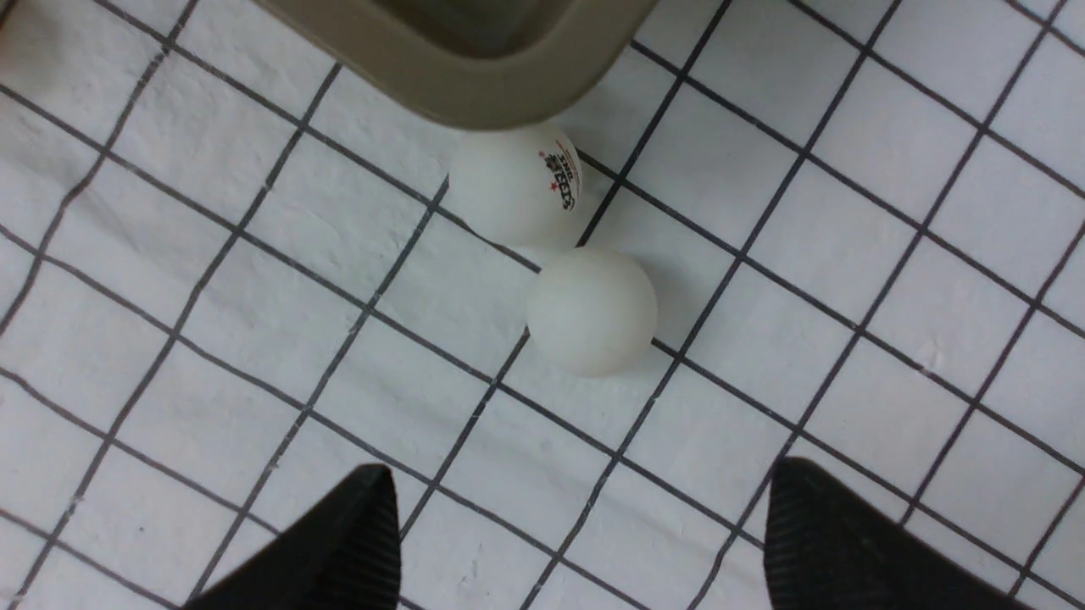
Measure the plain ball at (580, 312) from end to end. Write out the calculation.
Real span ≈ 4.0 cm
Edge pixels: (527, 312), (657, 312)
Span in the image = 657 − 527 = 130 px
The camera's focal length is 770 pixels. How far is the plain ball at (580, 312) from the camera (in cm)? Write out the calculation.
Depth = focal length × real span ÷ span in the image = 770 × 4.0 ÷ 130 = 23.7 cm
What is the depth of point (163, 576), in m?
0.25
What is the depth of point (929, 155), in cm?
26.8
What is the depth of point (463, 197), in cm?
23.2
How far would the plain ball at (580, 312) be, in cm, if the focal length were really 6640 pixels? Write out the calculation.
Depth = focal length × real span ÷ span in the image = 6640 × 4.0 ÷ 130 = 204.3 cm
